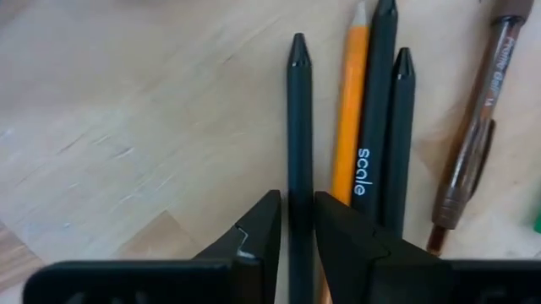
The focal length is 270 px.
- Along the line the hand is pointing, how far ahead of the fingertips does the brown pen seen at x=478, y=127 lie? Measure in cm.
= 1.1
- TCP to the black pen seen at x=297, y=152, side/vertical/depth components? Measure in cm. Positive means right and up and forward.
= [-0.1, 2.2, -0.1]
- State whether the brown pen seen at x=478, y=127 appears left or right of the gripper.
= right
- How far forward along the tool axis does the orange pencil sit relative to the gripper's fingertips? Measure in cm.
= 0.7
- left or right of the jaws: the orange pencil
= right
